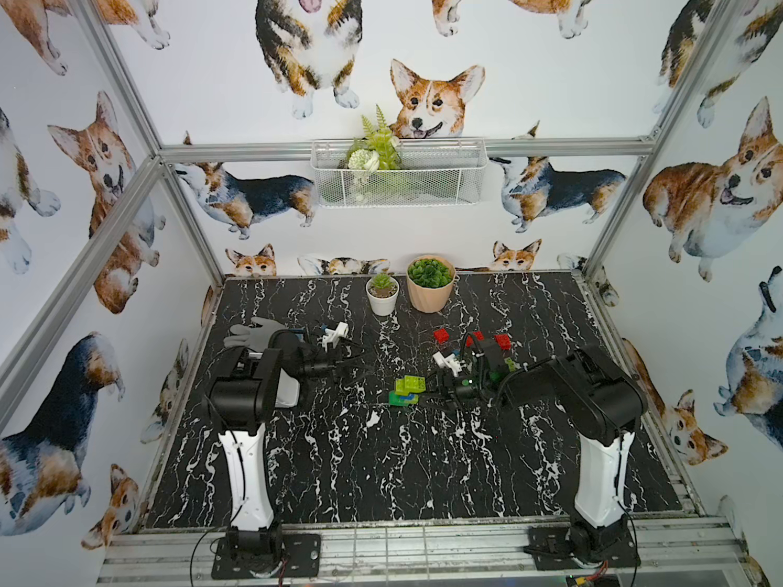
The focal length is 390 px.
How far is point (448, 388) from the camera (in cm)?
86.6
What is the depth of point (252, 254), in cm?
123.8
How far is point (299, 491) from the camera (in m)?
0.83
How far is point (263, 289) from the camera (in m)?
1.22
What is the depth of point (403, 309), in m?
1.16
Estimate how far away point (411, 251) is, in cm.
124.2
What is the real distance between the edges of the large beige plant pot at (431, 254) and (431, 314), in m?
0.17
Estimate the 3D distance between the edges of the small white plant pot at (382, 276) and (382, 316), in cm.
12.4
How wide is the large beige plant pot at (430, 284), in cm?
13.1
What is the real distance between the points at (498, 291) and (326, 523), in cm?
78.7
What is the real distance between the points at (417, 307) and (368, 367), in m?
0.27
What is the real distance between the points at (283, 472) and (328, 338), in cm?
30.9
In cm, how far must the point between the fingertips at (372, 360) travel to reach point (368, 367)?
4.9
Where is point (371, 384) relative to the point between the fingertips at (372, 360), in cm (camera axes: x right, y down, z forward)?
-0.5, 7.2, 9.0
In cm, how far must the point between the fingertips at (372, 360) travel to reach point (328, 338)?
11.8
